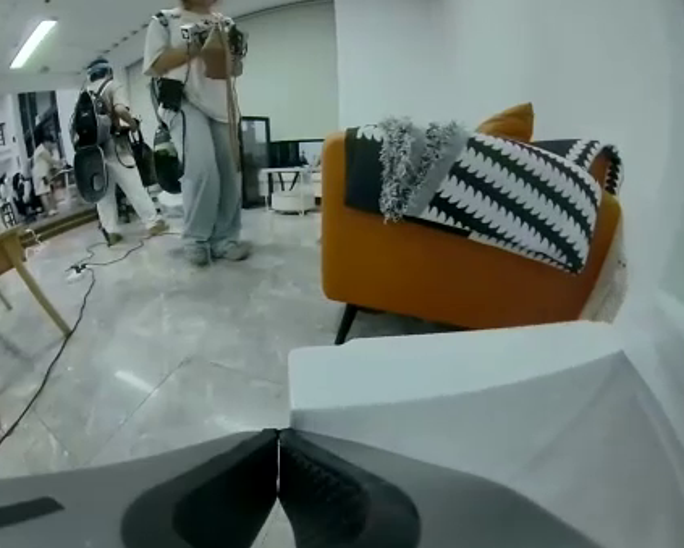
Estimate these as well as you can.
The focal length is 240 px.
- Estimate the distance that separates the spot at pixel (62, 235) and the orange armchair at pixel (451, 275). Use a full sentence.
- distance from the spot at pixel (62, 235) to the orange armchair at pixel (451, 275) is roughly 398.5 centimeters
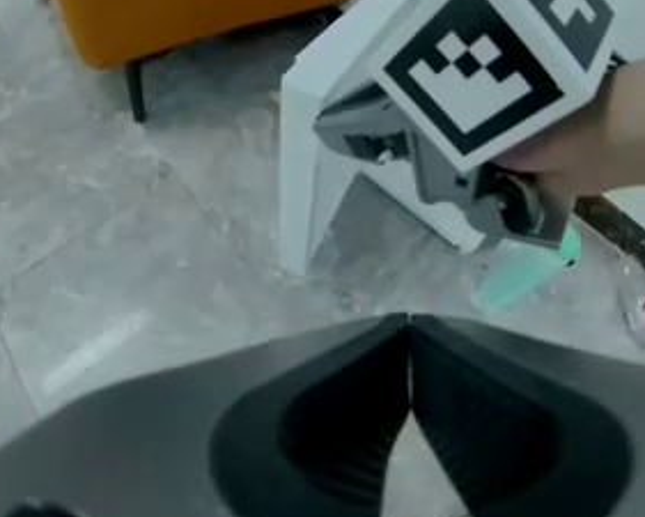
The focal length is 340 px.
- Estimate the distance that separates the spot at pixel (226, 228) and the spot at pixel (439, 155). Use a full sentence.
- distance from the spot at pixel (226, 228) to the spot at pixel (439, 155) is roughly 53.1 centimeters
